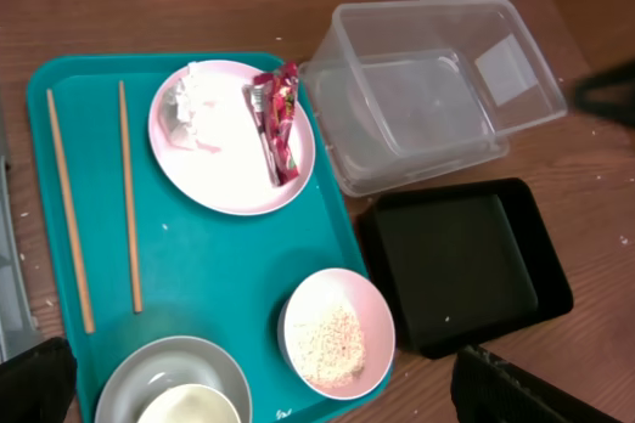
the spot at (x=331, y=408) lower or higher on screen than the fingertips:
Lower
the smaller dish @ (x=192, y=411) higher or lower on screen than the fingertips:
Lower
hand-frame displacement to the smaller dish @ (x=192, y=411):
Left by 49 mm, then down by 166 mm, then forward by 114 mm
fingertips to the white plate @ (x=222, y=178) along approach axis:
329 mm
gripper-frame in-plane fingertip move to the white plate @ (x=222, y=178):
Left by 46 mm, then down by 74 mm
